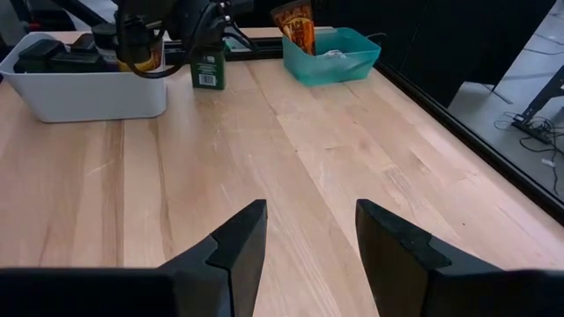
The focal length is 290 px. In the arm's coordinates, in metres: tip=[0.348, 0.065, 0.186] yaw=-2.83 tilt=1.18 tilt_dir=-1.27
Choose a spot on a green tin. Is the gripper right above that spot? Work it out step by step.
Green tin: pixel (209, 69)
Spot straight below the gripper: below the picture
Error right in the picture ~ -0.136 m
Error up in the picture ~ 0.393 m
Picture right, in the arm's axes = (cos(yaw), sin(yaw)) = (cos(-2.83), sin(-2.83)) = (-0.952, -0.307)
Picture up, in the arm's axes = (-sin(yaw), cos(yaw)) = (0.307, -0.952)
Move = error right * picture right + error up * picture up = -0.136 * (-0.952, -0.307) + 0.393 * (0.307, -0.952) = (0.250, -0.332) m
Target = tip + move = (0.348, 0.065) + (0.250, -0.332) = (0.598, -0.267) m
Length of the move = sqrt(0.250**2 + (-0.332)**2) = 0.416 m
Lined up (within 0.02 m)? 0.416 >= 0.02, so no
